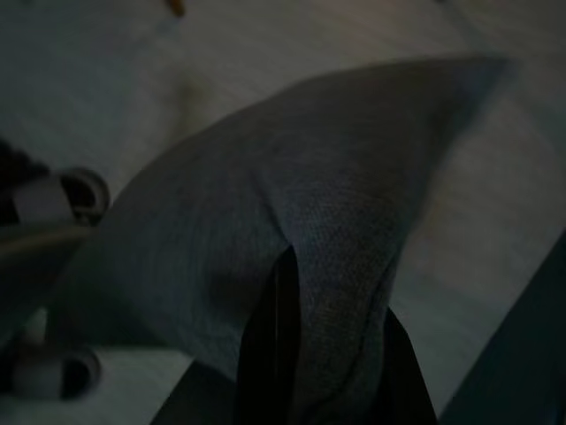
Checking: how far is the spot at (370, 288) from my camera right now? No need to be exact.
0.07m
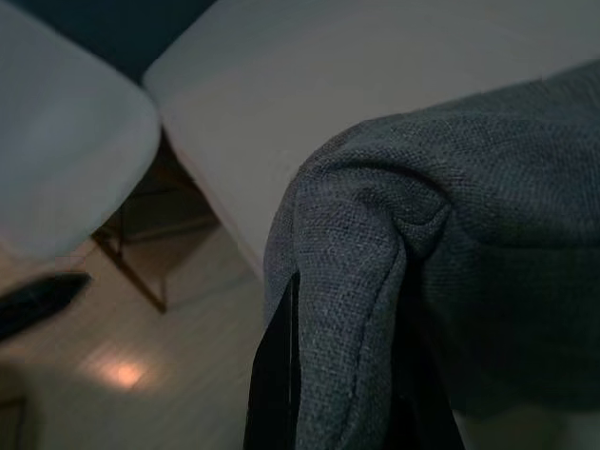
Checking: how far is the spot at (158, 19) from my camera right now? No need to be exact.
0.92m
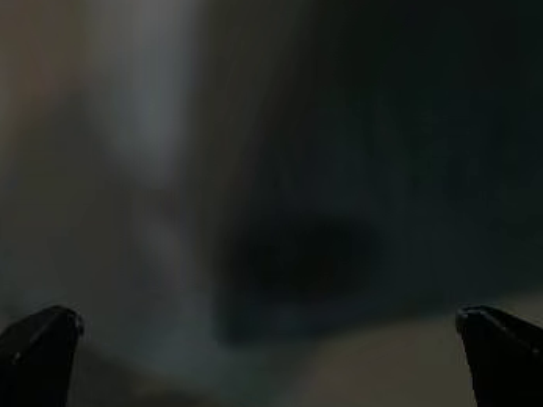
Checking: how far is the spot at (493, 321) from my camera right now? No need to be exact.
0.11m
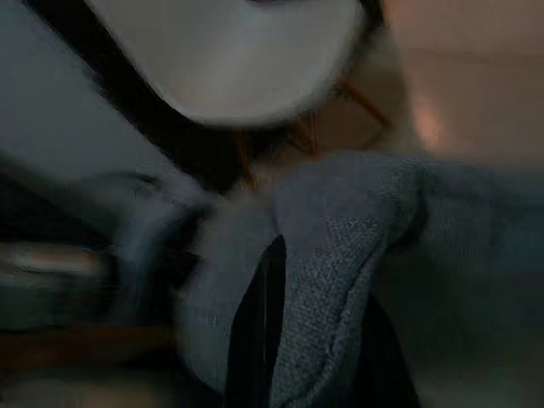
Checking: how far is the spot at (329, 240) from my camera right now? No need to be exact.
0.07m
